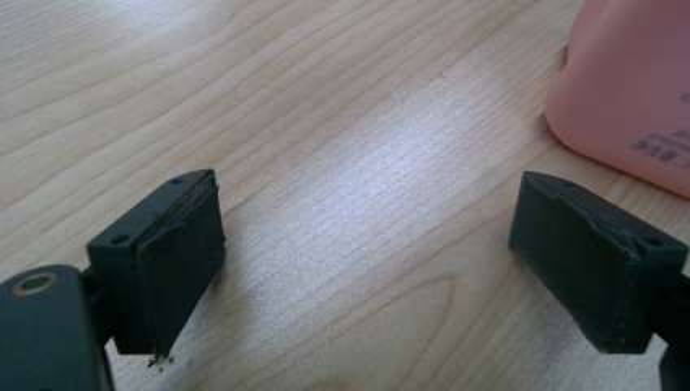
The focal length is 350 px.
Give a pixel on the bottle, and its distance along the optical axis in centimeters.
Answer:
(630,90), 8.6 centimeters

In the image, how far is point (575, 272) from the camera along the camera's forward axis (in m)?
0.070

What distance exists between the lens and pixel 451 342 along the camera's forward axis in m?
0.091

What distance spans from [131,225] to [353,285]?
0.183ft

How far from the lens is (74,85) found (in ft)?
0.404

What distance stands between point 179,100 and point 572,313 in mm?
128

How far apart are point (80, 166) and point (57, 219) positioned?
0.058ft

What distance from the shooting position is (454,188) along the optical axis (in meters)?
0.109

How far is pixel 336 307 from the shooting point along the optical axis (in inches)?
3.70

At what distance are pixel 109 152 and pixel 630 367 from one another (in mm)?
156

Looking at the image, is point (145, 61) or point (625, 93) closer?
point (625, 93)

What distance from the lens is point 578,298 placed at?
7.0 cm

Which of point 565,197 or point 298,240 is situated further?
point 298,240

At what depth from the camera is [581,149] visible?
0.353 feet

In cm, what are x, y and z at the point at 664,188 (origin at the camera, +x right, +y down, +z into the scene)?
(9.6, -0.2, 10.5)

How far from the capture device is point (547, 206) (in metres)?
0.077

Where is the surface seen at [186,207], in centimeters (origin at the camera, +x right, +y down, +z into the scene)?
(-3.4, 0.3, 7.5)

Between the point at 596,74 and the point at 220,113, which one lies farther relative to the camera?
the point at 220,113
